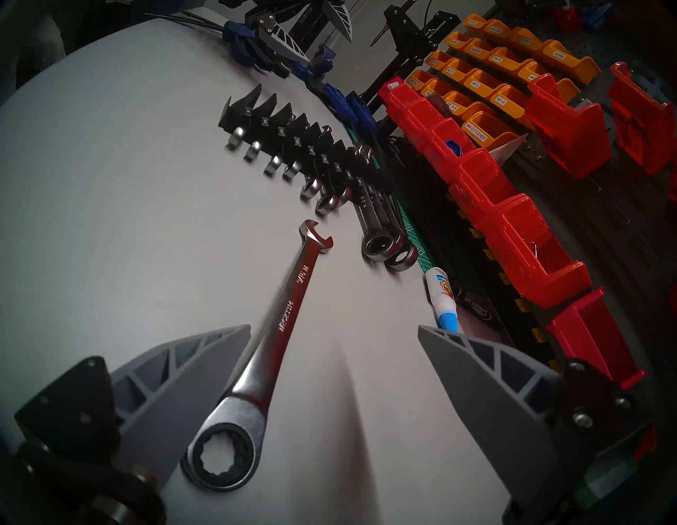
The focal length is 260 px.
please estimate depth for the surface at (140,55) Somewhere near 0.206 m.
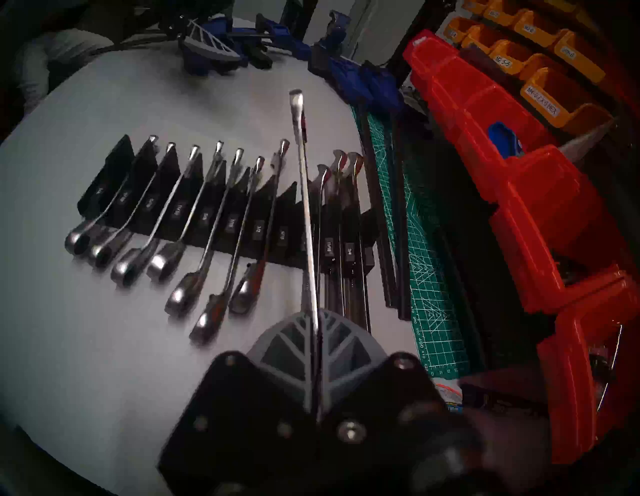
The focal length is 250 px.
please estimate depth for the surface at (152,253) Somewhere near 0.155 m.
